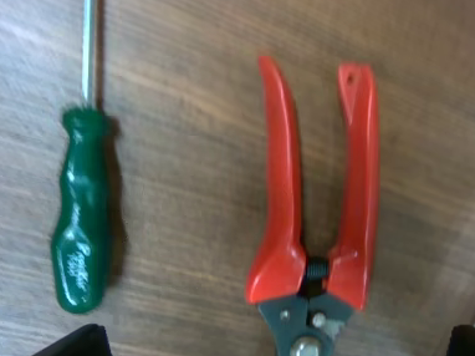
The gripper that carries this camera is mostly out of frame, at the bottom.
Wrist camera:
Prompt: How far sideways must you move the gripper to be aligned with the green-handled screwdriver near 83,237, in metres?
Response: 0.067 metres to the left.

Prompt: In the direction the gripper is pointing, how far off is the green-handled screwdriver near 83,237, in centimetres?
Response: About 4.7 centimetres, forward only.

